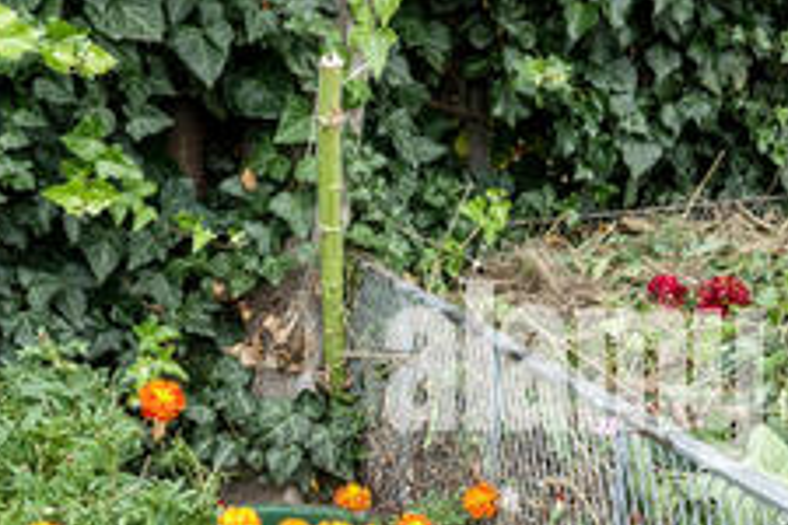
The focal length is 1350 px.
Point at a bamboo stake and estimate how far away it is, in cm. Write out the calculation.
Position in the image: (330, 215)
Opposite edges: (330, 57), (334, 390)
Span in pixels = √((334 − 330)² + (390 − 57)²) = 333 px
Real span ≈ 53.3 cm
Distance from the camera = focal length × real span / span in pixels = 1350 × 53.3 / 333 = 216.1 cm
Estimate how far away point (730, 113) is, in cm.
285.9
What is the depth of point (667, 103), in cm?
269.5
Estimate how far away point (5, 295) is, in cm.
209.0
